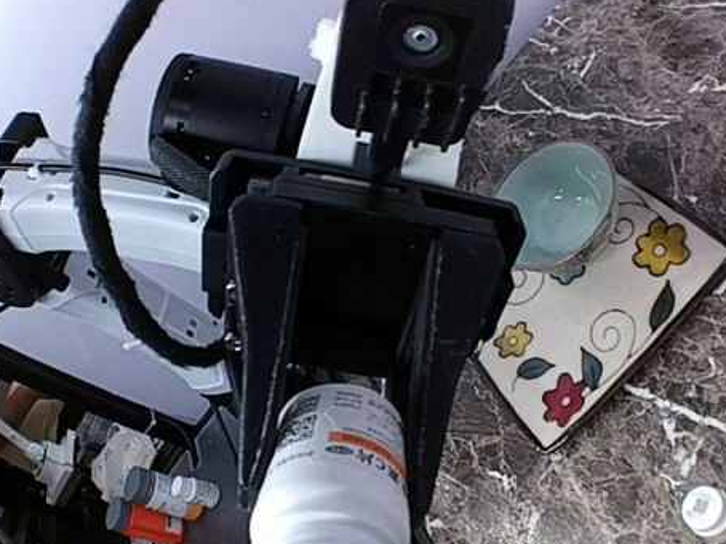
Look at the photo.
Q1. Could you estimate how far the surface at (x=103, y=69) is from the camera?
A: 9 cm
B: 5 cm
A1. A: 9 cm

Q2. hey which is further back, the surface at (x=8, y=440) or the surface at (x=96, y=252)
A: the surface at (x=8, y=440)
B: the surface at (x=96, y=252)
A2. A: the surface at (x=8, y=440)

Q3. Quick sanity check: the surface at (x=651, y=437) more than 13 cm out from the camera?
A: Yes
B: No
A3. A: Yes

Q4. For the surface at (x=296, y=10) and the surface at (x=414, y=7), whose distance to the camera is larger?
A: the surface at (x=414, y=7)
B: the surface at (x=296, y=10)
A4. B: the surface at (x=296, y=10)

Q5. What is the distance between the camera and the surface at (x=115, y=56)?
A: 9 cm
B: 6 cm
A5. A: 9 cm

